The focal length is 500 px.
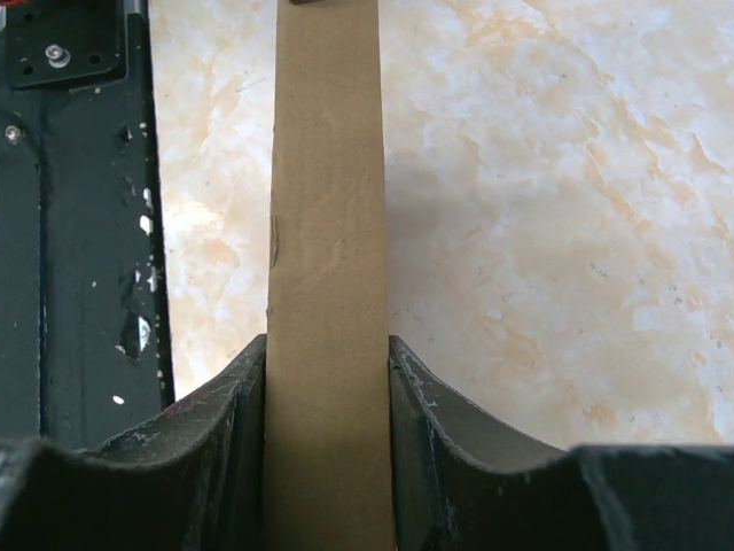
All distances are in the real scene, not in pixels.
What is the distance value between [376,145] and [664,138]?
0.747ft

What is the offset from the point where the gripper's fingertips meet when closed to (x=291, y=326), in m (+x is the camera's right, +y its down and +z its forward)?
(-0.007, -0.009, -0.029)

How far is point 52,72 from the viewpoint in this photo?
28.9cm

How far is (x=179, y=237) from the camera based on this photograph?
10.65 inches

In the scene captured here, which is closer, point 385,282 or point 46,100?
point 385,282

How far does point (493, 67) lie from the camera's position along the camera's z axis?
0.300 metres

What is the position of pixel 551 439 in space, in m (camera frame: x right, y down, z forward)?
(0.089, 0.079, 0.243)

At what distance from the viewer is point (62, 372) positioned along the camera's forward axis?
0.247m

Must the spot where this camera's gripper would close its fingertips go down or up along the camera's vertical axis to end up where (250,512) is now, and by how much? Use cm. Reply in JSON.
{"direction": "down", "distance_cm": 2.6}

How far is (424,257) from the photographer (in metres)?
0.268

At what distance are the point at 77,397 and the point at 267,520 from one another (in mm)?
186

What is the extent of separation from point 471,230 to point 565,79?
0.112 metres

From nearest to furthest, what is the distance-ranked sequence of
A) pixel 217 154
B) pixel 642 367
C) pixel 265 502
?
pixel 265 502, pixel 642 367, pixel 217 154

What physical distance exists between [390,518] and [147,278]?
204 millimetres

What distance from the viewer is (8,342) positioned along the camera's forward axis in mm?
247

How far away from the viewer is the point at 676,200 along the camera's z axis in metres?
0.277

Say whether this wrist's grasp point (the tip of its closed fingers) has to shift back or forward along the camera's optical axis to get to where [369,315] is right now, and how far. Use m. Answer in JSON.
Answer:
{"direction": "back", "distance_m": 0.025}

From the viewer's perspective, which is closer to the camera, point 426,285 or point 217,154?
point 426,285

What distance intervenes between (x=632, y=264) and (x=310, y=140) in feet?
0.680

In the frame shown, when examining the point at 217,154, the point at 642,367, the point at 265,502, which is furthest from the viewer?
the point at 217,154

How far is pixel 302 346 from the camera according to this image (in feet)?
0.389

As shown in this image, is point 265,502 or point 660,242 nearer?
point 265,502

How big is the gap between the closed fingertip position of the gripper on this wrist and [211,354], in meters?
0.128

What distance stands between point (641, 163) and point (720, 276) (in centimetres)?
7.2

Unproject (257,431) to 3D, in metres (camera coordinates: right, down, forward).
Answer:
(-0.024, 0.033, 0.105)

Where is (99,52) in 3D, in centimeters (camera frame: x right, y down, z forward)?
(-16.3, -13.6, 29.3)

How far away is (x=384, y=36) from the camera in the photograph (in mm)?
306
